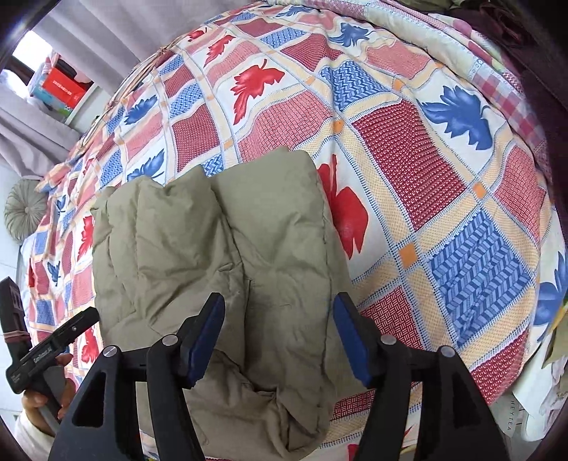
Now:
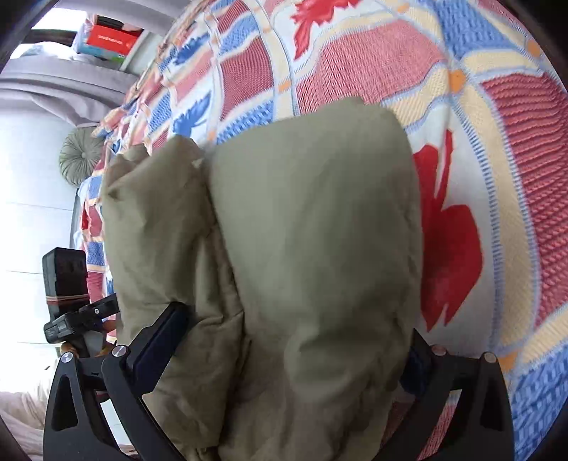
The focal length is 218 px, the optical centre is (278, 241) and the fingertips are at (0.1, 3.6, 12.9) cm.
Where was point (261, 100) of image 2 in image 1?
[211, 155]
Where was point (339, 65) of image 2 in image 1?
[268, 127]
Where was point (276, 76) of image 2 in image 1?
[220, 136]
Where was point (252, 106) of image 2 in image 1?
[205, 159]
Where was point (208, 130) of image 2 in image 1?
[167, 180]
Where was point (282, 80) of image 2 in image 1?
[226, 139]
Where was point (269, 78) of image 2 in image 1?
[215, 138]
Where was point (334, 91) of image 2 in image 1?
[266, 145]
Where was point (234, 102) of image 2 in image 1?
[188, 157]
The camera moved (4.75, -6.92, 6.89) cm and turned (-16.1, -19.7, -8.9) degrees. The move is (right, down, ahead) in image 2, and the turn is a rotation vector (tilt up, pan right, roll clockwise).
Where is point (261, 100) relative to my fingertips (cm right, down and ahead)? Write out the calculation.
Same point in image 1: (211, 155)
Lens distortion: too large to triangulate
Depth ~ 21.2 cm
Right of the camera ~ -1.9 cm
Down from the camera ~ -16.1 cm
Offset = (right, down, depth) - fingertips = (-1.9, -16.1, 21.2) - (0.1, 3.6, 12.9) = (-2.0, -19.7, 8.3) cm
If I closed now, would that point be between the fingertips? no
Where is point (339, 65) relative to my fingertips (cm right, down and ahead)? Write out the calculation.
Same point in image 1: (268, 127)
Lens distortion: too large to triangulate
Depth ~ 13.3 cm
Right of the camera ~ 5.2 cm
Down from the camera ~ -14.8 cm
Offset = (right, down, depth) - fingertips = (5.2, -14.8, 13.3) - (0.1, 3.6, 12.9) = (5.1, -18.4, 0.4) cm
If I closed now, would that point be between the fingertips? no
